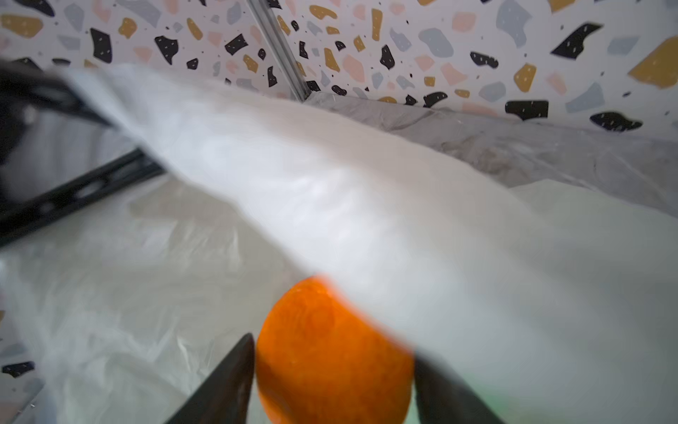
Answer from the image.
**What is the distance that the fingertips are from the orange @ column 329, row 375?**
26 mm.

